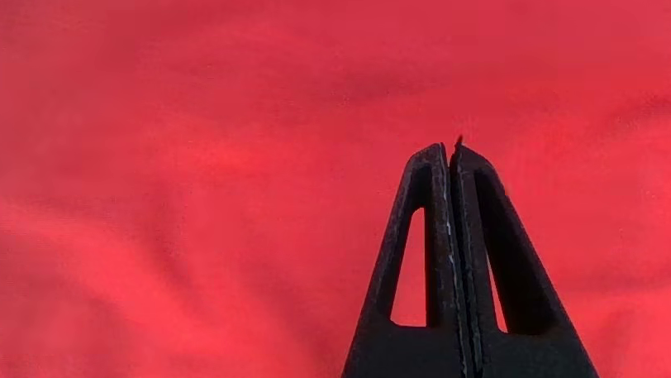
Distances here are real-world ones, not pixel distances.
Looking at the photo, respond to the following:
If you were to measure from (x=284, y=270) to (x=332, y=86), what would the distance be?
6.5 centimetres

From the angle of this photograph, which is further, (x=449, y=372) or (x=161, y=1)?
(x=161, y=1)

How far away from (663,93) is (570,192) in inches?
1.77

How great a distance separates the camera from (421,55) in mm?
171

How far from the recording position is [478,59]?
0.171 metres

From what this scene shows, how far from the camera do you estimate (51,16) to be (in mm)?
166

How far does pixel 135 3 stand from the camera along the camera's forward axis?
16.6 cm

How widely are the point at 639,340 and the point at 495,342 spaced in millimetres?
144

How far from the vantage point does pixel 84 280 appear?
189 millimetres

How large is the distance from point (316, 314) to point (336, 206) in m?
0.040

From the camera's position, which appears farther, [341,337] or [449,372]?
[341,337]

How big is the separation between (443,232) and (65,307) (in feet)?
0.479

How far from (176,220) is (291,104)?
54 mm

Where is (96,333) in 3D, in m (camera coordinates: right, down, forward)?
(-0.080, 0.049, 0.192)

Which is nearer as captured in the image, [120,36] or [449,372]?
[449,372]

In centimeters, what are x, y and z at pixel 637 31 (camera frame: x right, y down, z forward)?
(9.9, -5.2, 16.6)

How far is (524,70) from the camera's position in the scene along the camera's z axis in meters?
0.171

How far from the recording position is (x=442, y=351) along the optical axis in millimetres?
80

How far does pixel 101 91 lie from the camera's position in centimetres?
17.3

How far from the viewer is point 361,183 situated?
18.2 cm

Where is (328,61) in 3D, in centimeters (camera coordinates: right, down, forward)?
(-0.2, -4.0, 17.1)
